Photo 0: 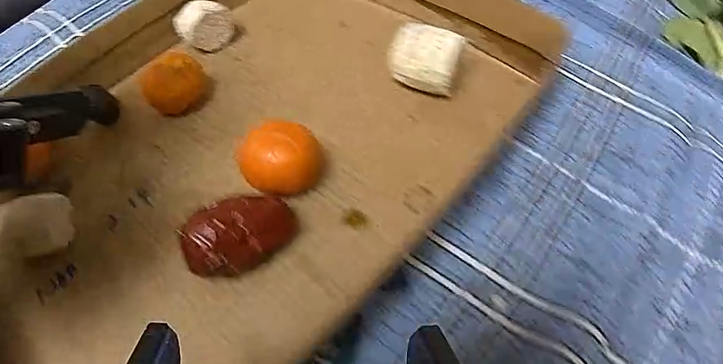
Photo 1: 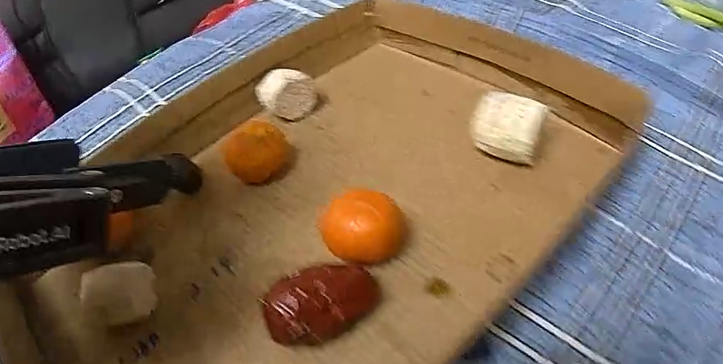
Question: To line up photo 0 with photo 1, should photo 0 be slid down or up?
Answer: down

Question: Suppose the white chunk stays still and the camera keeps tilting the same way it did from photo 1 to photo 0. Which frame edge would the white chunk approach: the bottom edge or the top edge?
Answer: the top edge

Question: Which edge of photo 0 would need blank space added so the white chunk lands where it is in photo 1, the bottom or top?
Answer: top

